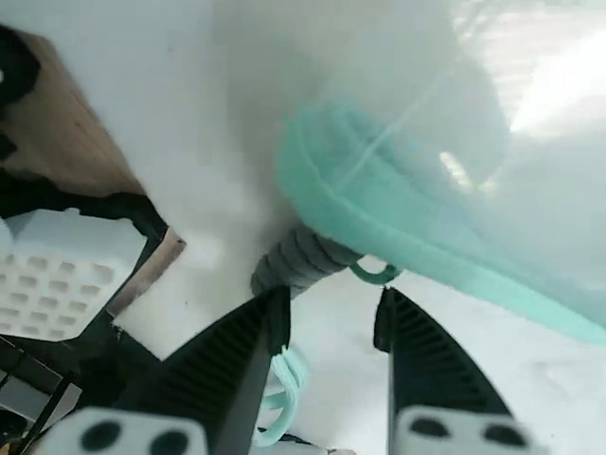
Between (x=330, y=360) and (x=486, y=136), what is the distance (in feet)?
0.377

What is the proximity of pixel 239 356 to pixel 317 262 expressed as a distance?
32 mm

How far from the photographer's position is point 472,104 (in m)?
0.098

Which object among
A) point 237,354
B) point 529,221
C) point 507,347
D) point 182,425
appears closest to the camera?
point 182,425

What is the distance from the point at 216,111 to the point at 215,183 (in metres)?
0.022

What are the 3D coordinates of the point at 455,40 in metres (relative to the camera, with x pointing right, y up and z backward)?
(0.029, 0.038, -0.088)

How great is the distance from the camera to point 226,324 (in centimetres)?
10.9

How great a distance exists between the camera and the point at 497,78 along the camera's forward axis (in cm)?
9.3

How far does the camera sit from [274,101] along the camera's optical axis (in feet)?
0.327

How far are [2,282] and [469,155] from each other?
0.431ft

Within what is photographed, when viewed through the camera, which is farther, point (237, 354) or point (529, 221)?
point (529, 221)

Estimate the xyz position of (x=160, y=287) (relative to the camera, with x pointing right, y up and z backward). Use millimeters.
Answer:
(-54, -21, -151)

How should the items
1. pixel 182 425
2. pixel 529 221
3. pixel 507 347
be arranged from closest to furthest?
pixel 182 425 → pixel 529 221 → pixel 507 347

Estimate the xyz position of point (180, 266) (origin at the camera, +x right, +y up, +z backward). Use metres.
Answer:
(-0.044, -0.013, -0.143)

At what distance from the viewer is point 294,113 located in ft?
0.333

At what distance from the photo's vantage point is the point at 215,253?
0.137m

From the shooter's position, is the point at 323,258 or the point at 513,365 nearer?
the point at 323,258

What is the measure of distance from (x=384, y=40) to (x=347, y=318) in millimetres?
101

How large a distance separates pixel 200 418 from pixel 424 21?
8.8 centimetres

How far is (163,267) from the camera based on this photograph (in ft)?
0.468

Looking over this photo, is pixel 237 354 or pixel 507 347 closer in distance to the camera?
pixel 237 354

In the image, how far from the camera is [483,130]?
10.2 cm

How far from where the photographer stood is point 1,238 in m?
0.110
